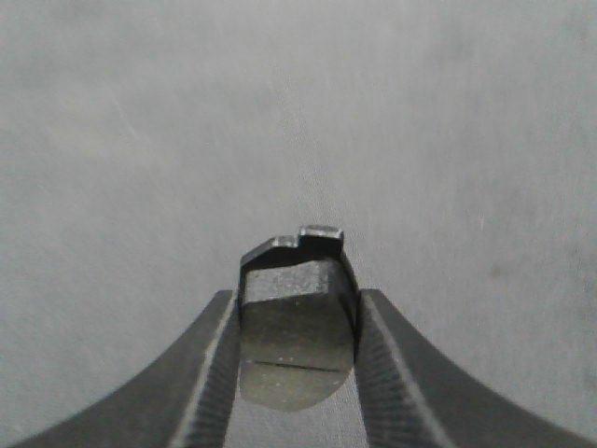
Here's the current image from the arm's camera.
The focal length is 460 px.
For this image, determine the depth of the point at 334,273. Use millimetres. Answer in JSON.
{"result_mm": 114}
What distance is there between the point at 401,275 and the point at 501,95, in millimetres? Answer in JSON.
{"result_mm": 183}
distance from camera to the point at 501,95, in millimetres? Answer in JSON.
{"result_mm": 394}
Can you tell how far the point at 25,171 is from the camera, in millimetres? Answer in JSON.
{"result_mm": 463}
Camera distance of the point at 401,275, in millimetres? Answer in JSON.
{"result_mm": 336}
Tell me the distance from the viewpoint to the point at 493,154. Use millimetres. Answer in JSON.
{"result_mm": 368}
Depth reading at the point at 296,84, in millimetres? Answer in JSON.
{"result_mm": 446}
